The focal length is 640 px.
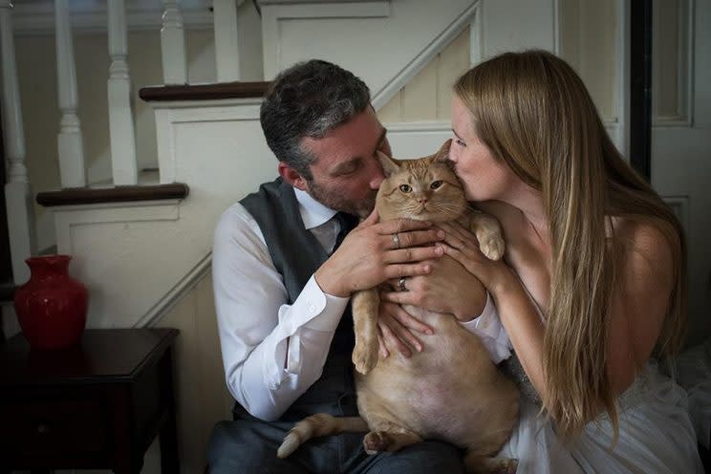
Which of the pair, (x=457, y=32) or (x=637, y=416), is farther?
(x=457, y=32)

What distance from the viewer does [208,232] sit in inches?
69.4

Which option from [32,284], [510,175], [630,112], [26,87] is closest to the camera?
[510,175]

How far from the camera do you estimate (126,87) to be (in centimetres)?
175

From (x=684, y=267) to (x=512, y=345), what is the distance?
1.31 ft

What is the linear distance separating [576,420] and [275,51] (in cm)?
121

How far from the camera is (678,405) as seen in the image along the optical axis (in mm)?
1524

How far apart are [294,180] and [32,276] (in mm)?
716

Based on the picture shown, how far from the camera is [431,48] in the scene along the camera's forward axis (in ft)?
5.91

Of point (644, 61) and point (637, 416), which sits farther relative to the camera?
point (644, 61)

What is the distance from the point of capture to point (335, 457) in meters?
1.32

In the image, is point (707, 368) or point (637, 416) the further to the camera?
point (707, 368)

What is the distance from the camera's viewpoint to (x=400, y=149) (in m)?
1.85

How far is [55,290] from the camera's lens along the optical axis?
62.2 inches

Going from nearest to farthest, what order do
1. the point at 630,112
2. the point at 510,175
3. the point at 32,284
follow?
the point at 510,175 → the point at 32,284 → the point at 630,112

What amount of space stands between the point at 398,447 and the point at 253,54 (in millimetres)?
1384

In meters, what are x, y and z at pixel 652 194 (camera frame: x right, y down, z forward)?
(0.62, -0.09, 1.34)

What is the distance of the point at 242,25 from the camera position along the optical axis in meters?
2.08

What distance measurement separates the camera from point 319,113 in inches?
54.9

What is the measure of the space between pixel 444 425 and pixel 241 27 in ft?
4.67

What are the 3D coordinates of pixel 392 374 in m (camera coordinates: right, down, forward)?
(0.08, 0.28, 1.31)

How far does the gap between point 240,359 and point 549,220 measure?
0.72 metres

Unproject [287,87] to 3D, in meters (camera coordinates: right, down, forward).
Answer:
(-0.15, -0.33, 1.42)
